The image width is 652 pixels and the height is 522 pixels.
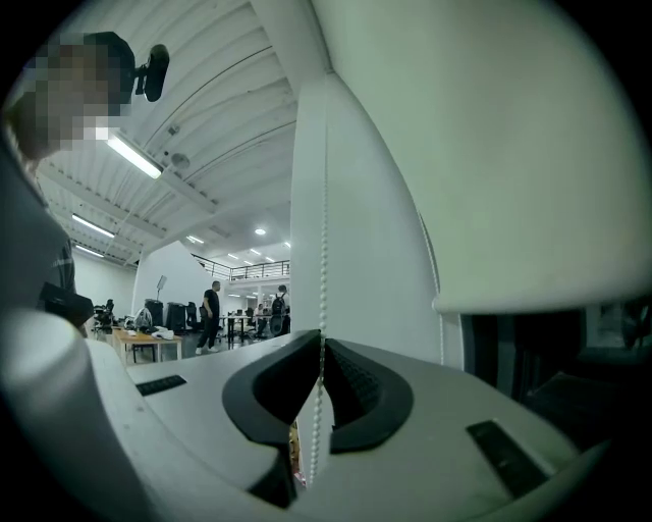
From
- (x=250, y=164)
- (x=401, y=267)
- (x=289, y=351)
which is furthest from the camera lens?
(x=250, y=164)

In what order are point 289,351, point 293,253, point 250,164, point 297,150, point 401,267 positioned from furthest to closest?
point 250,164, point 297,150, point 293,253, point 401,267, point 289,351

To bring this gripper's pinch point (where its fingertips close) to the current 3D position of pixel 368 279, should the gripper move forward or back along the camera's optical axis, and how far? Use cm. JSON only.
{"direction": "forward", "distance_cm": 10.4}

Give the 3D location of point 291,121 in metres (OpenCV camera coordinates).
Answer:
(-0.292, -1.283, 1.144)

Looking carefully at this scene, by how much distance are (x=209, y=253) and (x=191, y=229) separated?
225.4cm

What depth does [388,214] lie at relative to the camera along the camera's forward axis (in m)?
0.24

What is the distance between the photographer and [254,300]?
4384 mm

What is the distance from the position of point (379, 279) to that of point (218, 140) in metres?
1.95

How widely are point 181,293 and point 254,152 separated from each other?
15.515 feet

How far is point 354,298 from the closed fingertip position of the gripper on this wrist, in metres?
0.11

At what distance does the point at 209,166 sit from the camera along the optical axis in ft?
4.71

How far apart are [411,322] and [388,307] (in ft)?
0.12

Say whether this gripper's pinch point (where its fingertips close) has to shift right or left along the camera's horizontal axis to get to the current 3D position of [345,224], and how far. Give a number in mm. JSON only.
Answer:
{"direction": "right", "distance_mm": 44}

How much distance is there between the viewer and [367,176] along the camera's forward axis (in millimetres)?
263

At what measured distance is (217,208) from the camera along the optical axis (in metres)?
2.07

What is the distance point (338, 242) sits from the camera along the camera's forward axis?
238 millimetres

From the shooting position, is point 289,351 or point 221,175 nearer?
point 289,351

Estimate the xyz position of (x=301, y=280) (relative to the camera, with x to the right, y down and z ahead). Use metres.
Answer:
(-0.034, 0.035, 0.237)

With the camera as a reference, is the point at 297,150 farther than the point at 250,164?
No

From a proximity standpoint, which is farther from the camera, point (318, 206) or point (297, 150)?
point (297, 150)

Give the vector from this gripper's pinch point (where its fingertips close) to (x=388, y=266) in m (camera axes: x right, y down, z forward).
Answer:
(0.101, -0.042, 0.103)

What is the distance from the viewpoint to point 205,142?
112.9 cm

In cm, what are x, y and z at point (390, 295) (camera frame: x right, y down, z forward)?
(9.2, 5.0, 19.5)

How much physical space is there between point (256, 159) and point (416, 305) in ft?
6.53

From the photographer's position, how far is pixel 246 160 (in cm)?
148.6

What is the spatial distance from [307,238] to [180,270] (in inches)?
219.01

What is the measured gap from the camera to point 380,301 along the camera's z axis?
196 mm
